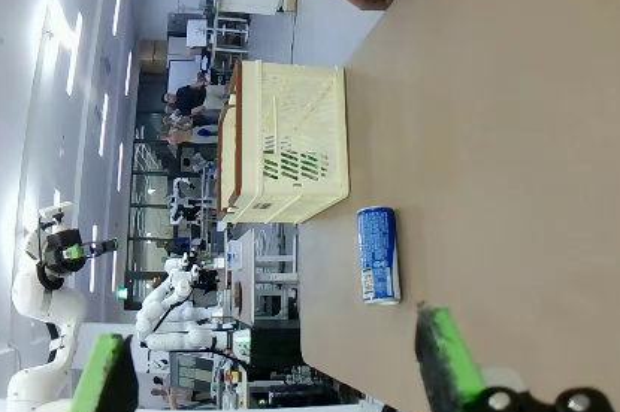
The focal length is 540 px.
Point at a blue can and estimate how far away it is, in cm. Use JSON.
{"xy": [375, 220], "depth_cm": 74.1}
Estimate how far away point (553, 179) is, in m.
0.427
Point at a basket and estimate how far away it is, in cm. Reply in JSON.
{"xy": [283, 126], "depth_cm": 95.3}
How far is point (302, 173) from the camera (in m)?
0.948
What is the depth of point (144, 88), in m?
4.853
